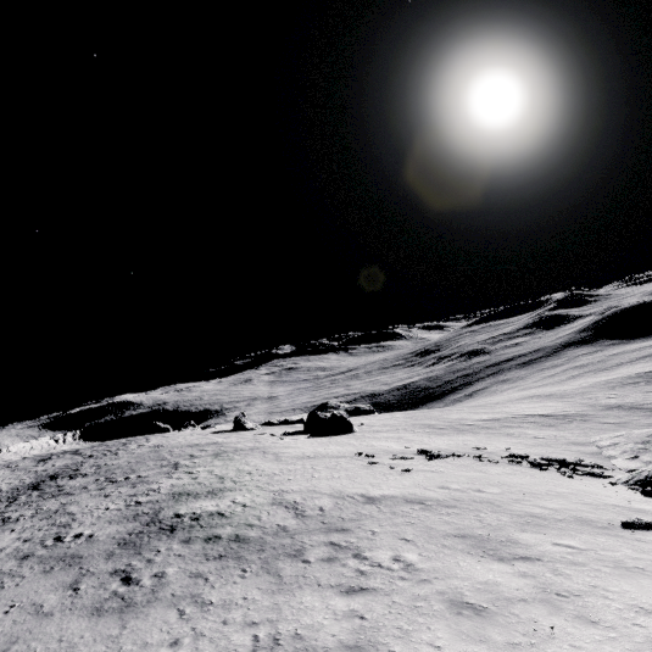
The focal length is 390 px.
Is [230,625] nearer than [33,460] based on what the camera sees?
Yes

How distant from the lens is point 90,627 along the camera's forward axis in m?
10.2

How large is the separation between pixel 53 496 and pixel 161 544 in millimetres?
19618

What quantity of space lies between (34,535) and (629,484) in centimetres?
3035

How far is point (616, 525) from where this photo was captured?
11919 mm

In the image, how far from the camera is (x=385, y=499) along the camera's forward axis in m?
16.7

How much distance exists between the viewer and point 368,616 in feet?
27.3

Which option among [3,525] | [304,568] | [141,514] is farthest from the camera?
[3,525]

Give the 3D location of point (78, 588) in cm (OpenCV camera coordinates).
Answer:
(-789, 845, 1271)

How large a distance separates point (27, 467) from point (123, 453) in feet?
58.6

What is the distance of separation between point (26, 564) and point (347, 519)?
43.1 ft

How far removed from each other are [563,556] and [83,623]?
41.6 feet

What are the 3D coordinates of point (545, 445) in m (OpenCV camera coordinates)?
(18.38, 10.13, 31.87)

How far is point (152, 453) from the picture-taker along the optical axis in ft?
123

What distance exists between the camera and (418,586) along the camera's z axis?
361 inches

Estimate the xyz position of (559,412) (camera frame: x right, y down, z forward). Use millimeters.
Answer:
(28906, 10892, 46978)

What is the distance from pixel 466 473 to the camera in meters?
21.3

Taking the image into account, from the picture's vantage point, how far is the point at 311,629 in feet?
27.0

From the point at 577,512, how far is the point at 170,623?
43.7 feet

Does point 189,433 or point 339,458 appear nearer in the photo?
point 339,458

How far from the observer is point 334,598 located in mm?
9268

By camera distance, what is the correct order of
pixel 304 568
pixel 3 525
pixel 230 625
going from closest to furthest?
pixel 230 625
pixel 304 568
pixel 3 525

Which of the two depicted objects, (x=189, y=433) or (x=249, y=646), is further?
(x=189, y=433)
